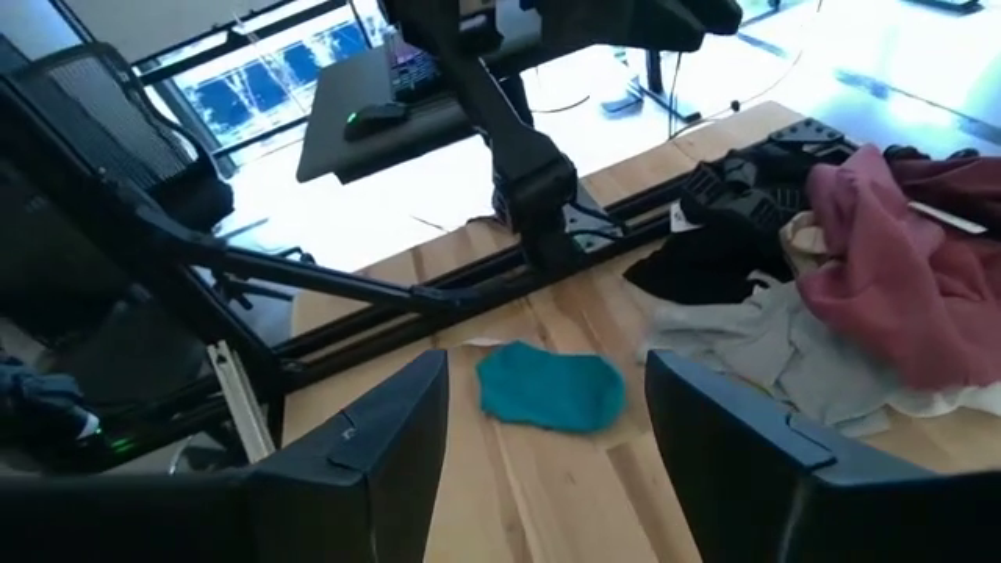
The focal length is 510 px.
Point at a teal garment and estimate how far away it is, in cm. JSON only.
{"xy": [548, 390], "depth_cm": 49.6}
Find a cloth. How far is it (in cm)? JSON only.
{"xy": [759, 338], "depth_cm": 44.6}
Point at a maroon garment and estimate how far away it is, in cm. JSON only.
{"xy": [904, 290], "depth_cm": 35.6}
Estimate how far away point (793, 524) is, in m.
0.061
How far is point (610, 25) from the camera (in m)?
0.256
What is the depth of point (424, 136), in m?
0.905
